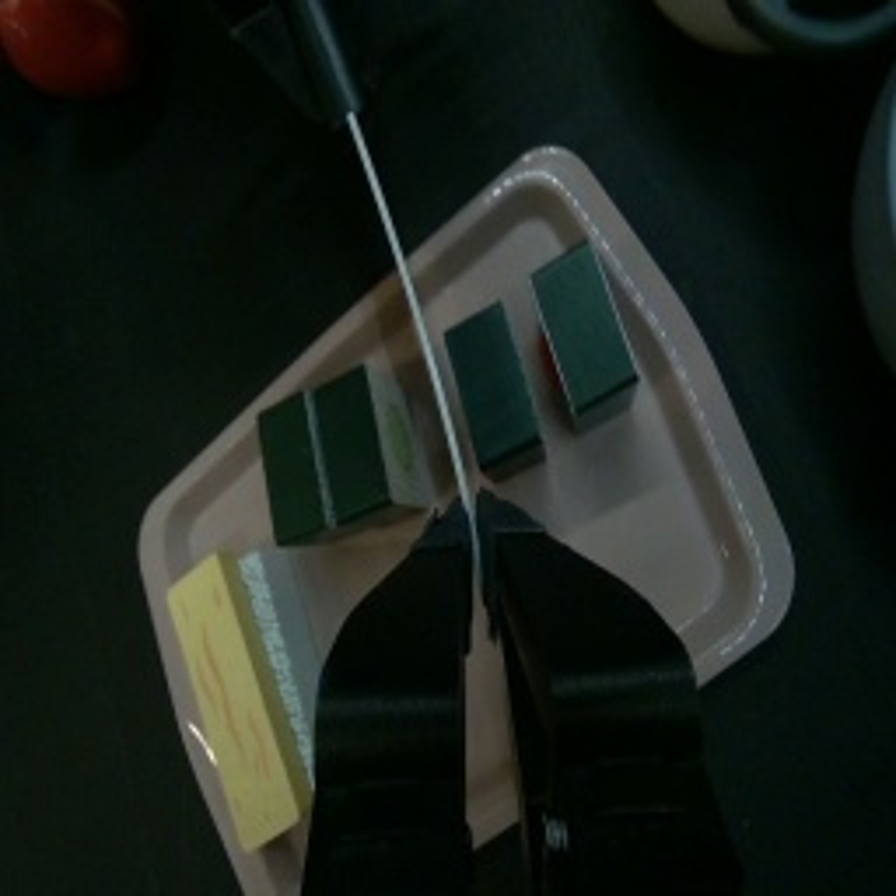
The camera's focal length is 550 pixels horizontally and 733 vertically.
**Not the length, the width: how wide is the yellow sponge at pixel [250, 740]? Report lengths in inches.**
approximately 1.1 inches

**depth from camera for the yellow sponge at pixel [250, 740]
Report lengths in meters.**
approximately 0.188 meters

